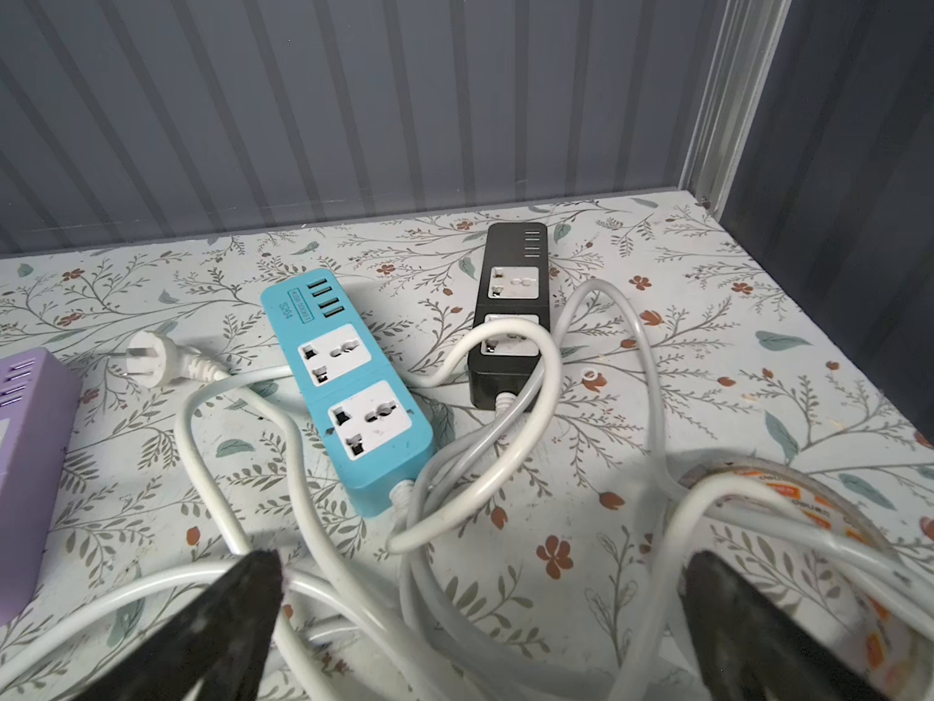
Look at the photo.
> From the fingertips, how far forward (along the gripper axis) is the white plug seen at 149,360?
Approx. 0.160 m.
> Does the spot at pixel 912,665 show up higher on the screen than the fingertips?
No.
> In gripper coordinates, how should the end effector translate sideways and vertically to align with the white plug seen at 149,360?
Shift 0.210 m left and 0.038 m down.
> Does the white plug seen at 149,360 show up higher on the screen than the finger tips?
Yes.
